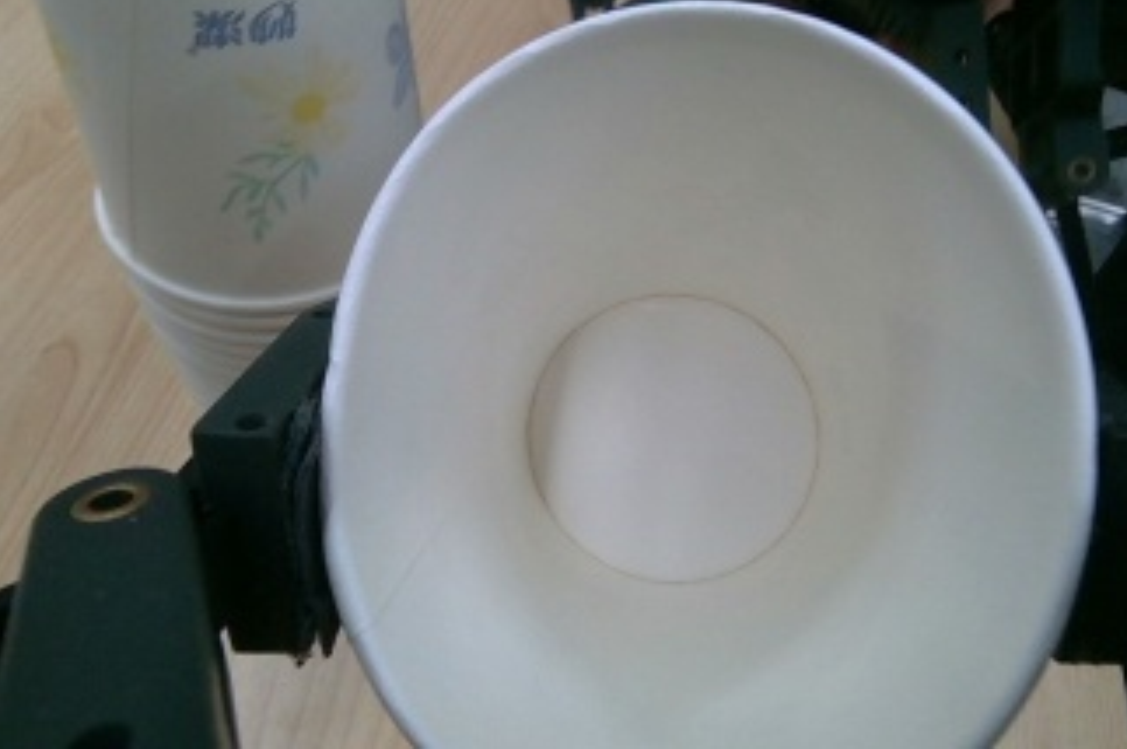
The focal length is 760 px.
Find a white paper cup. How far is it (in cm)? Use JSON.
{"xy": [712, 407], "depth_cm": 11.1}
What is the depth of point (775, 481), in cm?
10.6
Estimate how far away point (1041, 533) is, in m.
0.07
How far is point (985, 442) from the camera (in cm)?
7.6
